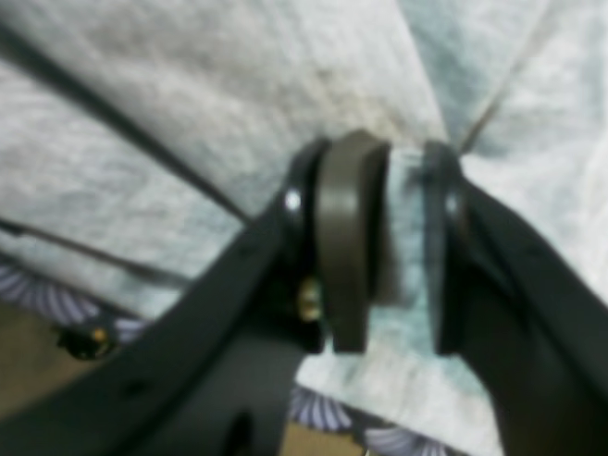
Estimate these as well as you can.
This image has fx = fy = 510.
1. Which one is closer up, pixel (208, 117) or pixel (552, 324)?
pixel (552, 324)
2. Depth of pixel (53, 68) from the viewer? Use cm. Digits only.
12.9
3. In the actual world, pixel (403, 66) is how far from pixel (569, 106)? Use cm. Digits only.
3.9
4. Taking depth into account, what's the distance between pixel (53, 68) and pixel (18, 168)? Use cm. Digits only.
2.6
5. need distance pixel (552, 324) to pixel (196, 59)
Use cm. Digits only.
9.7
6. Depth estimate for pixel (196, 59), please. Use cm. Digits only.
12.2
